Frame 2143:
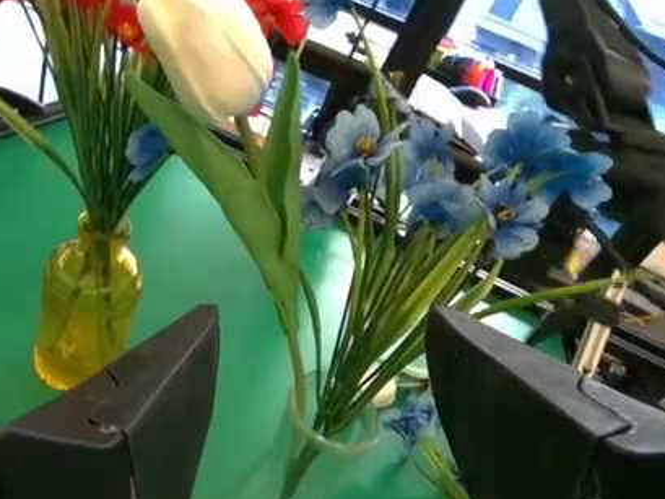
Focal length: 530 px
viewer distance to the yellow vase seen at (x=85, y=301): 12.5 inches
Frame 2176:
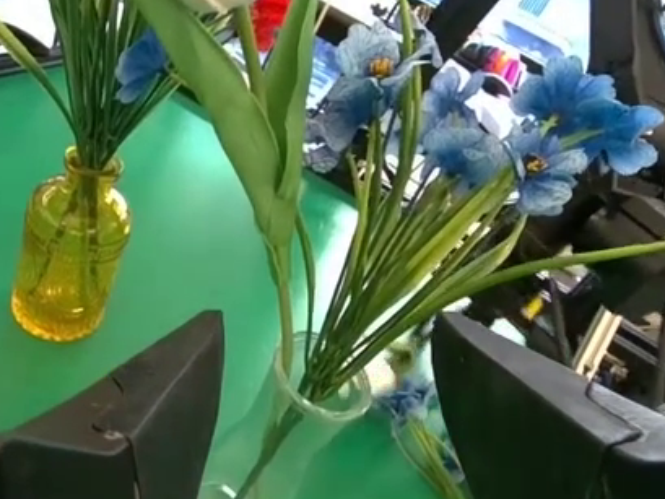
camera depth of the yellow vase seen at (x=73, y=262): 12.1 inches
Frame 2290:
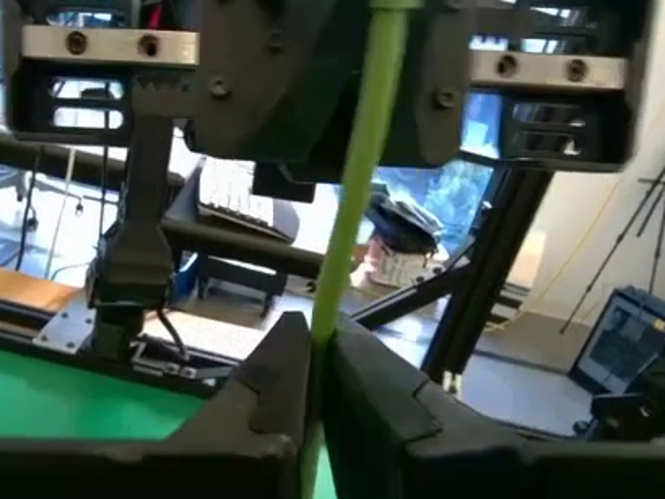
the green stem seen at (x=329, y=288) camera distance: 3.7 inches
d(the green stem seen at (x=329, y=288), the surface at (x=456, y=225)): 147.3 inches
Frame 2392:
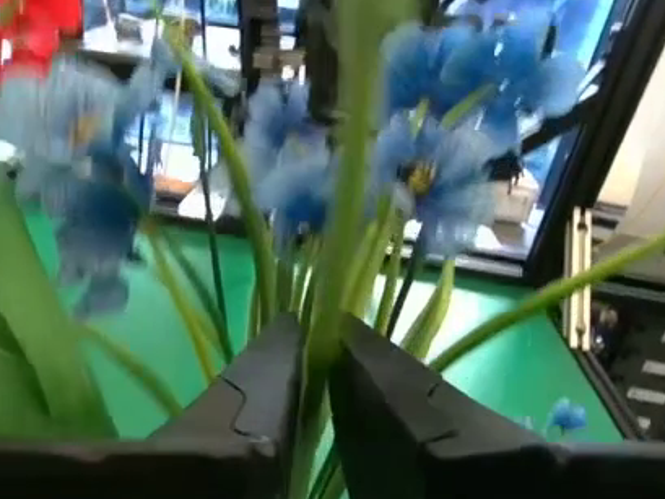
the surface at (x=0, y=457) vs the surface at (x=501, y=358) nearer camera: The surface at (x=0, y=457)
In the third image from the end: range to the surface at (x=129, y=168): 21.6 inches
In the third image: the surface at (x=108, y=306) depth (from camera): 22.0 inches
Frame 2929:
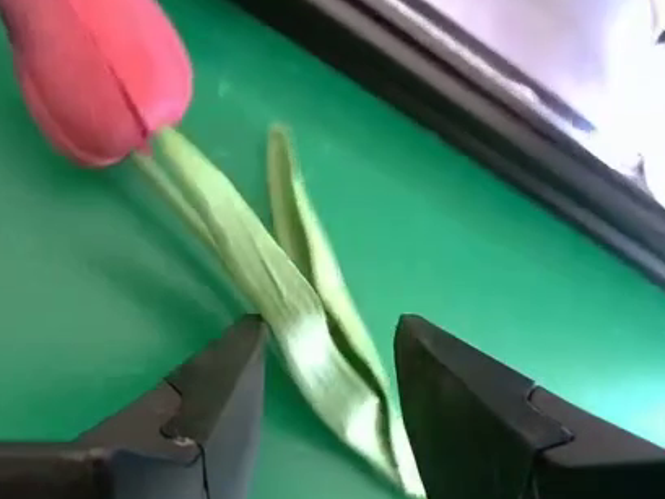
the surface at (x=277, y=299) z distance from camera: 5.4 inches
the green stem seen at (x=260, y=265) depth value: 5.4 inches
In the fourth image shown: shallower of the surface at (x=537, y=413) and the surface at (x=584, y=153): The surface at (x=537, y=413)
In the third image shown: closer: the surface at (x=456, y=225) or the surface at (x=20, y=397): The surface at (x=20, y=397)
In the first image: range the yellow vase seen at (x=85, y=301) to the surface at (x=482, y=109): 55.6 inches
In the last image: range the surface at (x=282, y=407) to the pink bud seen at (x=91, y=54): 3.9 inches
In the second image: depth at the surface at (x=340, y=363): 9.1 inches
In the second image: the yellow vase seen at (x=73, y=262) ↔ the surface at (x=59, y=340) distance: 2.9 inches
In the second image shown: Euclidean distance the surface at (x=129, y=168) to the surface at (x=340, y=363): 16.3 inches
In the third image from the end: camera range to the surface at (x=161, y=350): 24.9 inches
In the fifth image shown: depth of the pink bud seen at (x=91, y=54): 4.3 inches
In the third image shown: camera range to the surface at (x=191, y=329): 28.2 inches
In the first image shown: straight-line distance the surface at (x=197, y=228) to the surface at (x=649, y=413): 23.2 inches
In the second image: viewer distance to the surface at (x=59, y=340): 13.6 inches
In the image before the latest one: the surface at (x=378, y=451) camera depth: 2.9 inches
